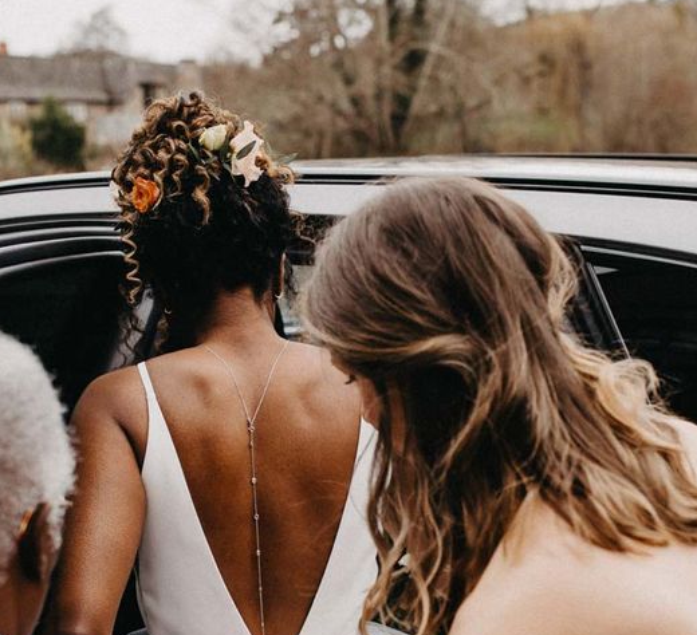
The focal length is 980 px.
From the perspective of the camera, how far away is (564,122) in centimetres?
3057

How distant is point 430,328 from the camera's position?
58.9 inches

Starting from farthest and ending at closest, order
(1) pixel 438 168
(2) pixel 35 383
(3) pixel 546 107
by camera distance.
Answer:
(3) pixel 546 107, (1) pixel 438 168, (2) pixel 35 383

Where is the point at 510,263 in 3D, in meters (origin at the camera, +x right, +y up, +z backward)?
(0.25, 0.08, -1.53)

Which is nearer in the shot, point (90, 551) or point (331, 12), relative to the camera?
point (90, 551)

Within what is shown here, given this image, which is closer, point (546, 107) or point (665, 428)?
point (665, 428)

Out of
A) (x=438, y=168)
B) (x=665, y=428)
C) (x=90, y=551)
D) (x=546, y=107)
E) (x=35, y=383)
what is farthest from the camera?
(x=546, y=107)

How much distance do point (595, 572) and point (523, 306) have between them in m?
0.42

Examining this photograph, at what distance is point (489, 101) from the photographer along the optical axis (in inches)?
1199

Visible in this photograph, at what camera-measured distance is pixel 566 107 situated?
3047cm

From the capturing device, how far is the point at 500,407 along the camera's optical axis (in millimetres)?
1473

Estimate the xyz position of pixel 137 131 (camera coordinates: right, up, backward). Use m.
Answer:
(-0.53, 0.47, -2.45)

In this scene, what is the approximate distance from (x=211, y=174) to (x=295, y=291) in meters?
0.56

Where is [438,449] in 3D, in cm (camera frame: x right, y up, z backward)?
(14, -21, -156)

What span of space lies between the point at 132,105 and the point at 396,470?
186ft

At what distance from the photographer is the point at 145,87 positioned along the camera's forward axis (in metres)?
50.5

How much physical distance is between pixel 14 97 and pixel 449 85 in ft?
111

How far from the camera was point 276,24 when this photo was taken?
1146 inches

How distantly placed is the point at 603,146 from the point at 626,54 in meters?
2.84

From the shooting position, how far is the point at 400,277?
151cm

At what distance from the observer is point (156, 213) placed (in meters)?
2.28

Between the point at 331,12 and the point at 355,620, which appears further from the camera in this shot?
the point at 331,12

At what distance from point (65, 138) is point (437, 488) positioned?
38.7m
